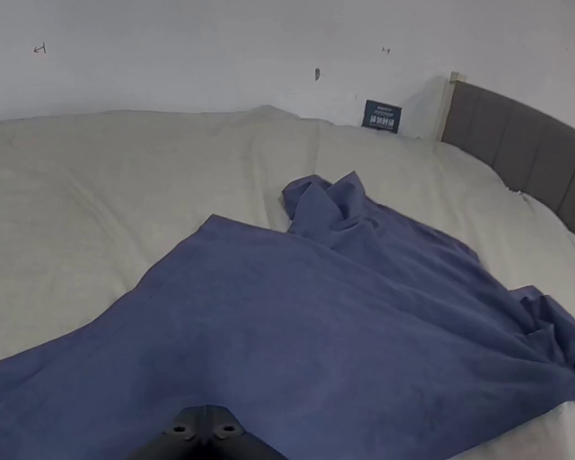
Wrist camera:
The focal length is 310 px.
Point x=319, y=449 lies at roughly 6.9 inches from the camera.
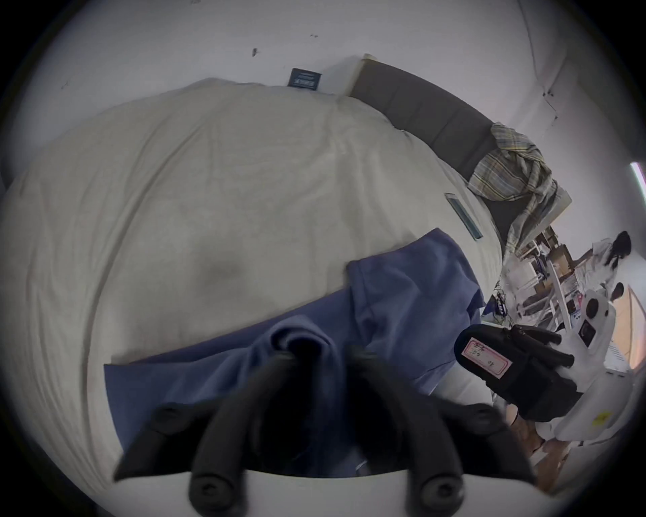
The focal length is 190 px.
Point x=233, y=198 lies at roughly 8.5 inches from the camera.
